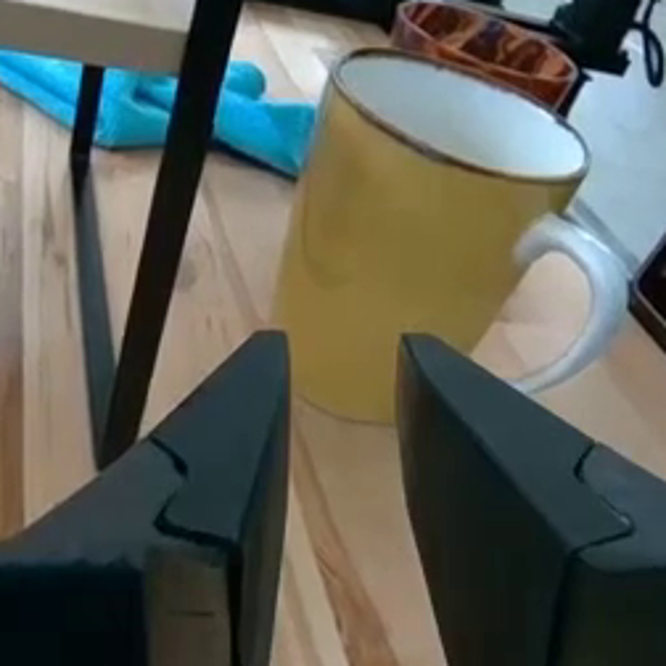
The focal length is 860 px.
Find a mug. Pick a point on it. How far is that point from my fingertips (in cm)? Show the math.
Where the fingertips would meet: pixel (357, 375), depth: about 11.0 cm
Mug: pixel (432, 247), depth: about 27.8 cm
Forward = object depth - fingertip depth = 27.8 - 11.0 = 16.8 cm
Right of the fingertips: about 4.0 cm
Down from the fingertips: about -1.2 cm
Total distance = sqrt(forward^2 + right^2 + down^2) = sqrt(16.8^2 + 4.0^2 + (-1.2)^2) = 17.3 cm
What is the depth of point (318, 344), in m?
0.315
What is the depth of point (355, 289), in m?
0.296
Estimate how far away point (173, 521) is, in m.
0.061
